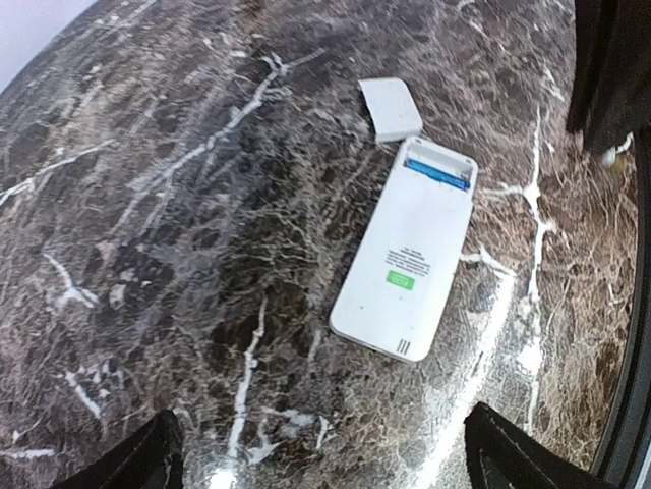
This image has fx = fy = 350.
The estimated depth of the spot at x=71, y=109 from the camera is 0.26 m.
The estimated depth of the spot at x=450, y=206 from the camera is 0.20 m.
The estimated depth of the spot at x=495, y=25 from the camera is 0.29 m.
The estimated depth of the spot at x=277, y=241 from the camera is 0.21 m.
